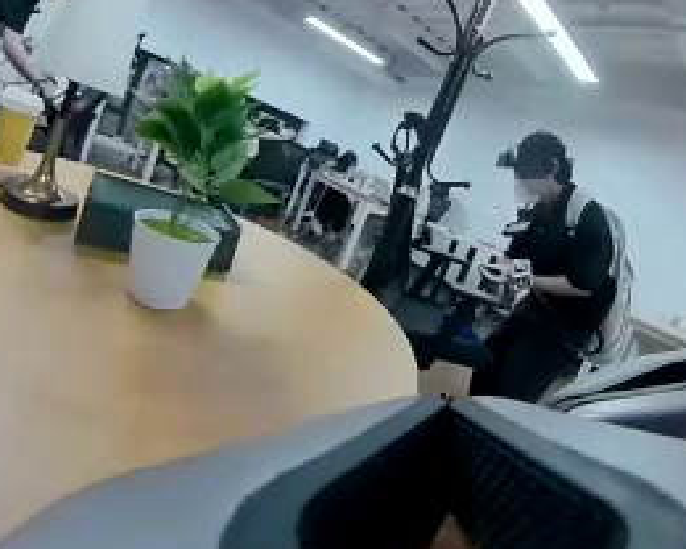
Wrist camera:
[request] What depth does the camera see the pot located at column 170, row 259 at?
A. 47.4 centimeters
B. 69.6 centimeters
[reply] A
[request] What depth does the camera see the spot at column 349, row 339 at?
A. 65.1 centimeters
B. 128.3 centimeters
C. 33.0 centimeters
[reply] A
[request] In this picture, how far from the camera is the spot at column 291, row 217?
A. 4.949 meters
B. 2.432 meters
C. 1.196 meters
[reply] A
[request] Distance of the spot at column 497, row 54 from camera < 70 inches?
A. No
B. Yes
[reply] A
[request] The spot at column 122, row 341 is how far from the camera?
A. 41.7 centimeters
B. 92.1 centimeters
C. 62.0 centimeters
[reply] A
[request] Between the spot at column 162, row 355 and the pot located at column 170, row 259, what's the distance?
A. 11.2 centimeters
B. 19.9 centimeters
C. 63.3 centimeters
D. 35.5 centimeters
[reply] A
